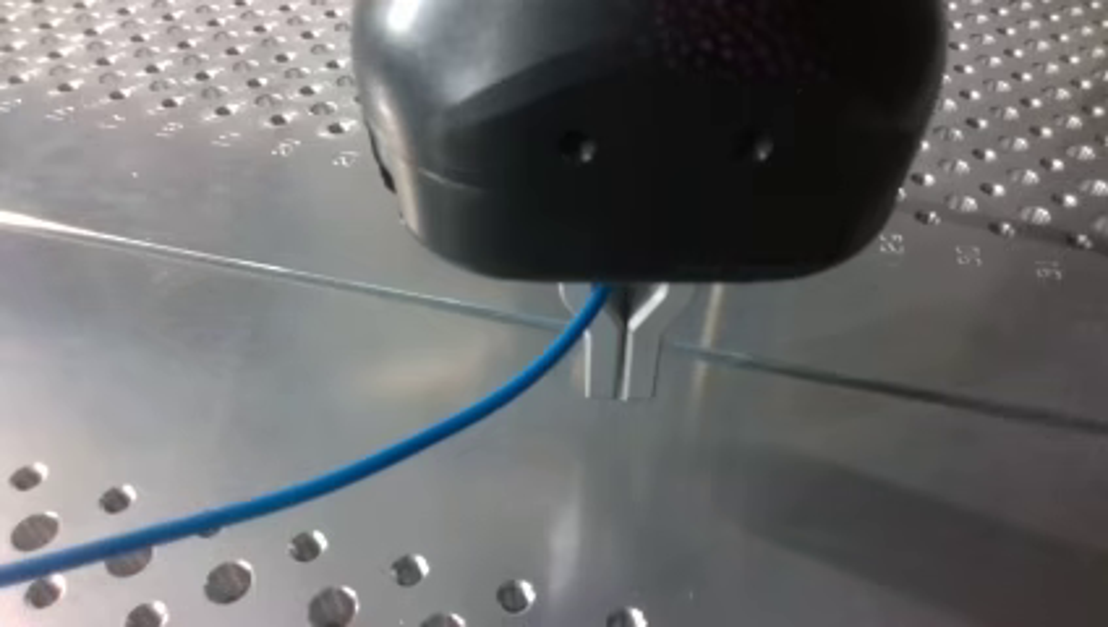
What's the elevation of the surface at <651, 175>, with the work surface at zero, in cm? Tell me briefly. Relative to the work surface, the height of the surface at <651, 175> is 8.8 centimeters.
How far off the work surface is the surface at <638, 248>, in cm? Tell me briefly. Relative to the work surface, the height of the surface at <638, 248> is 7.8 centimeters.
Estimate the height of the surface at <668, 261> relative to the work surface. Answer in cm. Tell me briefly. Relative to the work surface, the height of the surface at <668, 261> is 7.6 centimeters.
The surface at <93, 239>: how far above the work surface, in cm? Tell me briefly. Measured up from the work surface, the surface at <93, 239> is at 0.0 centimeters.
